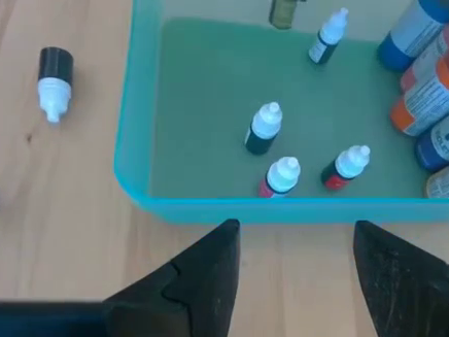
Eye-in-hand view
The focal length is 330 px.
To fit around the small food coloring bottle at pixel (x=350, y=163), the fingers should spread 17 millimeters.
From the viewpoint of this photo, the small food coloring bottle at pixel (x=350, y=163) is 207 millimeters away.
